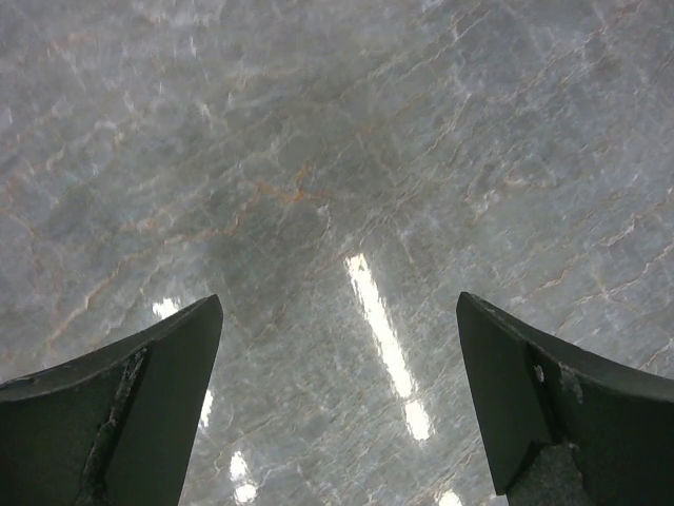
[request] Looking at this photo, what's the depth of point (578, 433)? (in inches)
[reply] about 2.9 in
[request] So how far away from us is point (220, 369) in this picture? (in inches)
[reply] about 10.7 in
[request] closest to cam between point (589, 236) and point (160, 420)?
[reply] point (160, 420)
